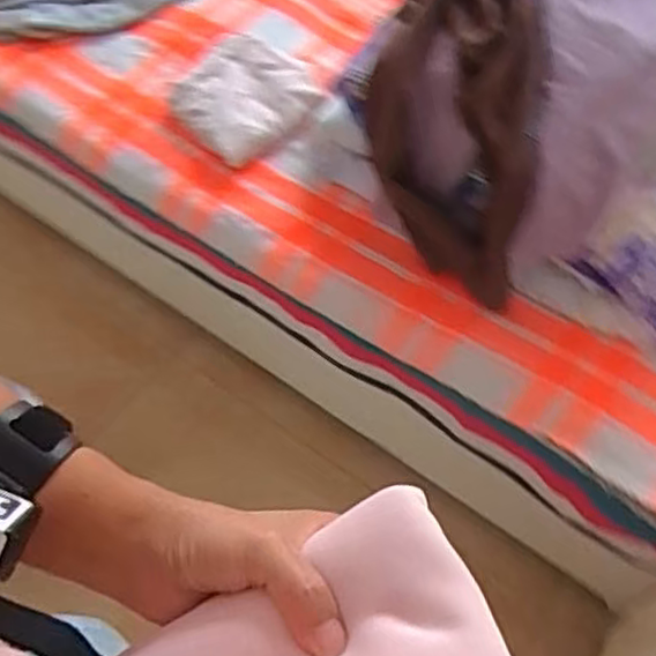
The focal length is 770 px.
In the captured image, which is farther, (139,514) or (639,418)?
(639,418)

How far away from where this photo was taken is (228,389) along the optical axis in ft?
4.972

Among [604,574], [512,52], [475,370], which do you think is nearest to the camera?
[512,52]

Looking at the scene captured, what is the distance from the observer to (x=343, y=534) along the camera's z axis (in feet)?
1.140

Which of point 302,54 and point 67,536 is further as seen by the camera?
point 302,54

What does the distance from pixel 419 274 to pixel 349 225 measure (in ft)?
0.406

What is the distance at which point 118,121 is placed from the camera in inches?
45.95

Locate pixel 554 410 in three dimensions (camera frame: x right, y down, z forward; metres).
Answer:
(0.279, 0.100, 0.936)

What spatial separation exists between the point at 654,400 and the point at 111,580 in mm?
751

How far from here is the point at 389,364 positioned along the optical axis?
3.463 ft

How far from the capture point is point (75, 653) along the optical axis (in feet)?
1.627

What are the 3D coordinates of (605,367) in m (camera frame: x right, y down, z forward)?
(0.349, 0.049, 0.948)

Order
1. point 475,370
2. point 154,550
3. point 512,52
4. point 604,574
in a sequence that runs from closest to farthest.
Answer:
1. point 154,550
2. point 512,52
3. point 475,370
4. point 604,574

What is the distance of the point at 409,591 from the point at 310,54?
3.465ft

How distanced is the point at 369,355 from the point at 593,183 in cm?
39.2

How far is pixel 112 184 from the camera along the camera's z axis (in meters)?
1.204

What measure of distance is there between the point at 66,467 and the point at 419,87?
65.8 cm

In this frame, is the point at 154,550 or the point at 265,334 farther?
the point at 265,334

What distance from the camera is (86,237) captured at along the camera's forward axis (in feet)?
5.340

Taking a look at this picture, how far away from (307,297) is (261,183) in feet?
0.614

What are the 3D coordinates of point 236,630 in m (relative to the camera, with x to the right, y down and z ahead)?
(-0.037, 0.125, 0.331)

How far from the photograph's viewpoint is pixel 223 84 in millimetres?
1161

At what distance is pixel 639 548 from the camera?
38.07 inches
